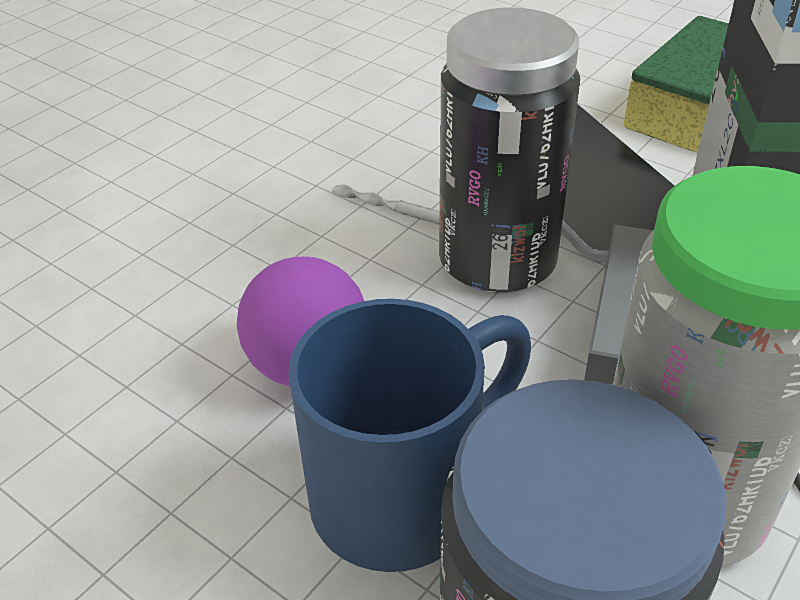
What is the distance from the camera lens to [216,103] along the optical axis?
1.976ft

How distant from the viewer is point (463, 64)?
14.88 inches

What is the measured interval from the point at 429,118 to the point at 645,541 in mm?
390

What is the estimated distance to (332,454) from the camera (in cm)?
30.0

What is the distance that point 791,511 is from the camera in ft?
1.17

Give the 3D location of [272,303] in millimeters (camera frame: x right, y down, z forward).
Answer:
(-53, 1, 375)

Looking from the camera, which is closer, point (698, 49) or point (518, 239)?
point (518, 239)

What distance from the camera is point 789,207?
27.3cm

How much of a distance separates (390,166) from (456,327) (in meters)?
0.24

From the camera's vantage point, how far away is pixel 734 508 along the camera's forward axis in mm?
307

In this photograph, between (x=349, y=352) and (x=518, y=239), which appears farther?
(x=518, y=239)

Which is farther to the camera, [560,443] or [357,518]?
[357,518]

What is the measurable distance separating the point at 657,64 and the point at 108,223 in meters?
0.34

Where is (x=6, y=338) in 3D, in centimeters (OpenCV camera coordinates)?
(-19.4, 1.9, 44.0)

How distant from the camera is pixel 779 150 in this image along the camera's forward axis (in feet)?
1.20

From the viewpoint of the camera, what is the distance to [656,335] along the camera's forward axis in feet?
0.91

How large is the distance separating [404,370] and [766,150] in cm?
17.4
